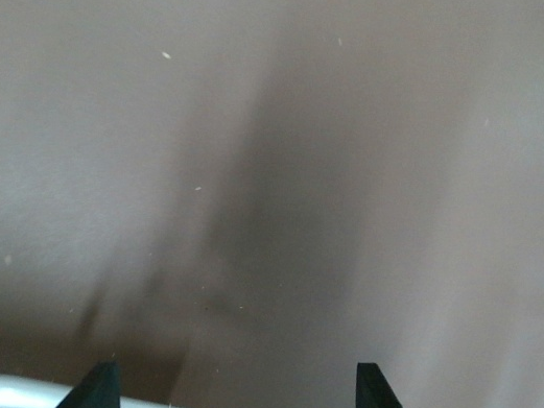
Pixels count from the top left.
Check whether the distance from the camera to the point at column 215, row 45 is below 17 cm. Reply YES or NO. NO.
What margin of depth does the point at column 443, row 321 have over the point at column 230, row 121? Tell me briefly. About 6.5 cm.
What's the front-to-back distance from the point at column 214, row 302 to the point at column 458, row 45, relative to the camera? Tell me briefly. 6.7 cm more distance.
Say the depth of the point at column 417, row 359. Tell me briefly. 38.1 cm, roughly.
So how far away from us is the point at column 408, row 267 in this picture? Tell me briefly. Roughly 37.7 cm.
